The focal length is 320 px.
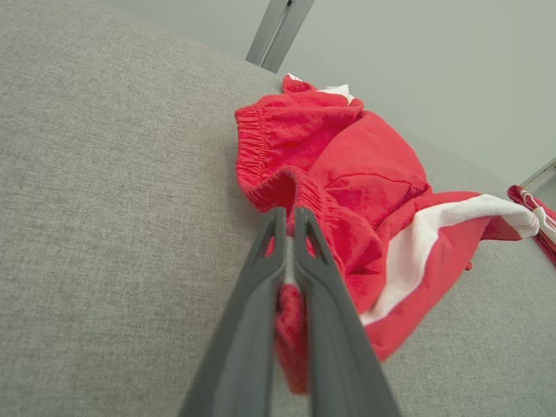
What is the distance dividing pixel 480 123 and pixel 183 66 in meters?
0.897

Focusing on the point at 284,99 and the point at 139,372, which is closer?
the point at 139,372

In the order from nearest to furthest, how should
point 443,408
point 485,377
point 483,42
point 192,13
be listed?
point 443,408 < point 485,377 < point 192,13 < point 483,42

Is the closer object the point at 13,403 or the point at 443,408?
the point at 13,403

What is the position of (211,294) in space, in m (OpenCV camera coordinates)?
(-0.032, 0.042, 0.154)

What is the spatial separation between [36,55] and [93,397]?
21.2 centimetres

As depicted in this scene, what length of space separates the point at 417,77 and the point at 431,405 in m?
0.756

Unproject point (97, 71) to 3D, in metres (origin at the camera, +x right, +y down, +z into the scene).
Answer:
(-0.127, -0.097, 0.216)

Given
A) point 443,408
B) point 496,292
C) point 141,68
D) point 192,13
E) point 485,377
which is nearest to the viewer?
point 443,408

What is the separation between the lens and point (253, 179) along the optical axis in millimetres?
187

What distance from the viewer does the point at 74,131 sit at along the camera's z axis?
17.4 cm

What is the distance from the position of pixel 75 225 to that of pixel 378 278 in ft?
0.466

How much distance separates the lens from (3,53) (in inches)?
7.38

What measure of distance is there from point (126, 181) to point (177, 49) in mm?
191

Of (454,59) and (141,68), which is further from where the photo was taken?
(454,59)

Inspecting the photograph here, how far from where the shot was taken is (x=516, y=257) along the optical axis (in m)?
0.347

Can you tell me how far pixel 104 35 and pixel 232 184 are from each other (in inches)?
7.08

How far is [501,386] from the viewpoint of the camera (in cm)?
21.2

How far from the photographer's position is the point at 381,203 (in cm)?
19.0

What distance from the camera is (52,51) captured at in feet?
0.683

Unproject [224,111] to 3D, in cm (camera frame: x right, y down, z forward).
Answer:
(-4.3, -7.9, 25.4)

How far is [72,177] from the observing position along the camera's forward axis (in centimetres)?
15.6

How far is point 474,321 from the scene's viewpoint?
0.236 m
